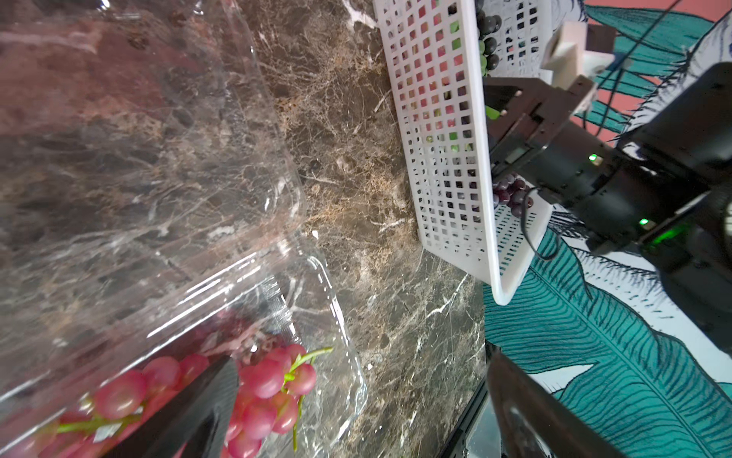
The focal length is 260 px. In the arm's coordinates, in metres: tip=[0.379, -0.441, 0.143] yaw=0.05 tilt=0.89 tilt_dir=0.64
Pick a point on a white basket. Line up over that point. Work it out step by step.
White basket: at (476, 239)
Spot straight below the gripper: (236, 298)
Error right in the image ~ 0.177 m
Error up in the image ~ 0.032 m
Image right, in the arm's axes = (cos(yaw), sin(yaw)) = (cos(0.05), sin(0.05)) = (0.999, 0.050)
Image up, in the arm's axes = (-sin(yaw), cos(yaw)) = (-0.050, 0.999)
Move = error right * image right + error up * image up = 0.177 * (0.999, 0.050) + 0.032 * (-0.050, 0.999) = (0.175, 0.041) m
Goal = tip + move = (0.379, -0.441) + (0.175, 0.041) = (0.554, -0.400) m
Distance to move = sqrt(0.175**2 + 0.041**2) = 0.180 m
Already lined up (within 0.02 m)? 0.180 >= 0.02, so no
